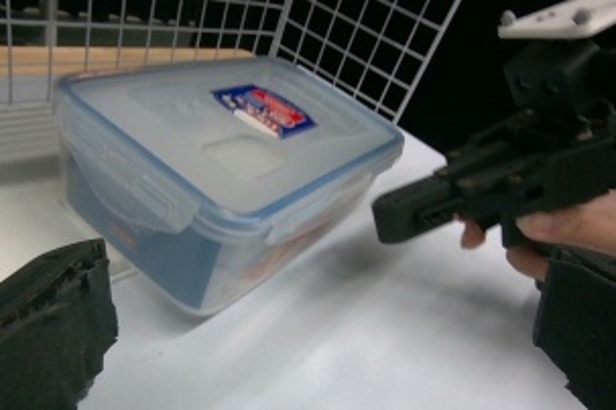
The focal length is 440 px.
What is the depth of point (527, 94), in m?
0.230
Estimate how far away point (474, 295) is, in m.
0.335
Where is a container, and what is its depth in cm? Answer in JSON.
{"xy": [224, 157], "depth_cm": 20.4}
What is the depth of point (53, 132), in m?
0.286
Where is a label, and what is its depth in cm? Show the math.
Position in the image: (257, 106)
Endpoints: (225, 89), (302, 130)
Span in the image = √((302 - 225)² + (130 - 89)²) = 87 px
Physical span ≈ 5.2 cm
Distance = focal length × physical span / span in the image = 440 × 5.2 / 87 = 26.3 cm
